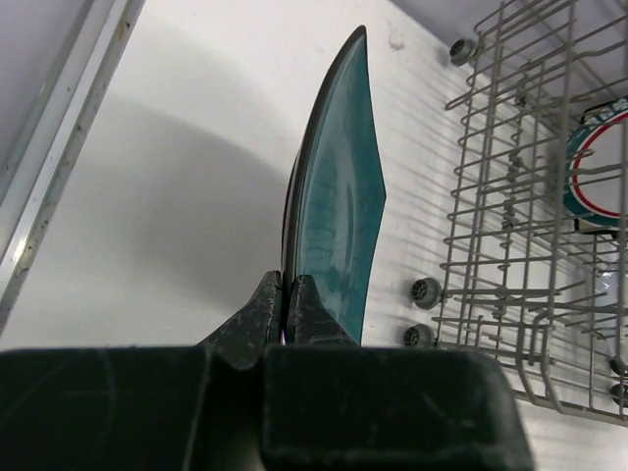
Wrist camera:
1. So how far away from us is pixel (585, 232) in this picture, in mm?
540mm
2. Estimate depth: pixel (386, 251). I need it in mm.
429mm
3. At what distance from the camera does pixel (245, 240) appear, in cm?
35.0cm
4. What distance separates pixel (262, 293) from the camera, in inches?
4.6in
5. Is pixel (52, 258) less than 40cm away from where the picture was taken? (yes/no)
yes
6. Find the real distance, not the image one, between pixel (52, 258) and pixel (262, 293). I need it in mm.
232mm
